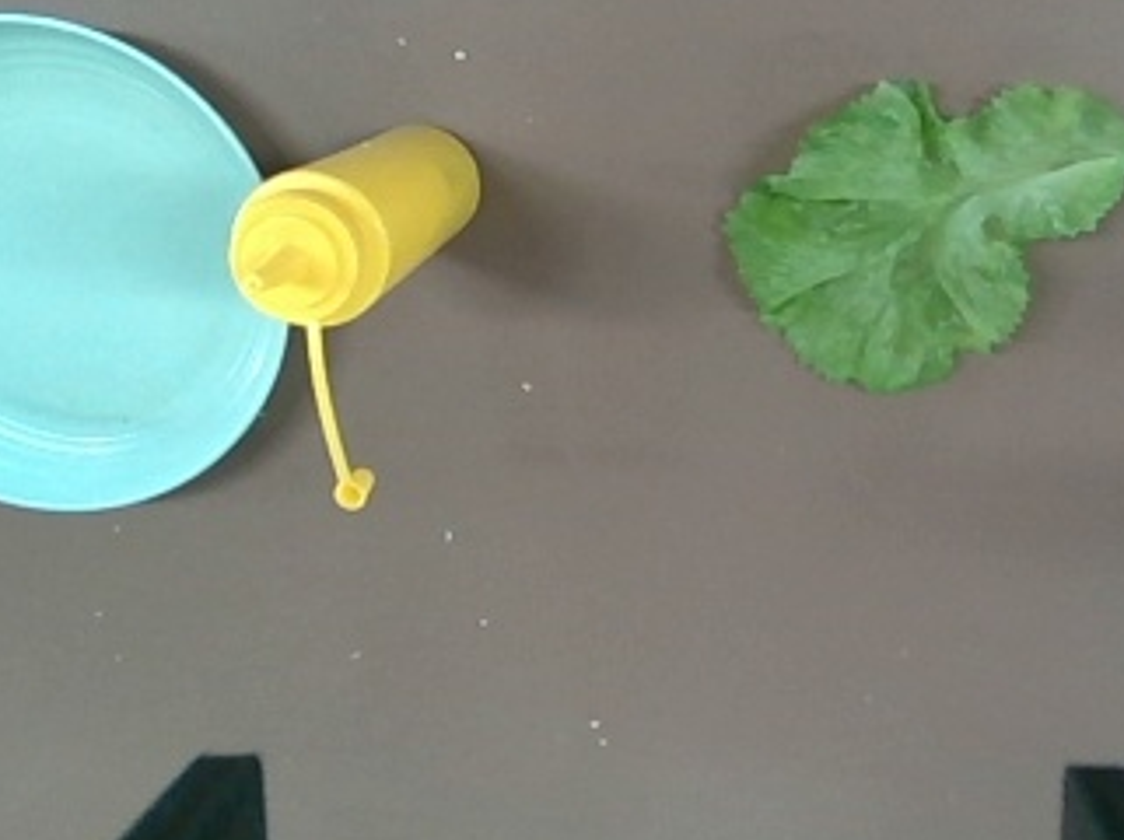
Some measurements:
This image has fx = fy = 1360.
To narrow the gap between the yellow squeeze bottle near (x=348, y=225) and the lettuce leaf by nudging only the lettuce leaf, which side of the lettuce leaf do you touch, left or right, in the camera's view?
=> right
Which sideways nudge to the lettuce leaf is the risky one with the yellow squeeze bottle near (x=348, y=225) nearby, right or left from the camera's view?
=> left
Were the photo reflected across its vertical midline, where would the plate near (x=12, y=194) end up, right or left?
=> right
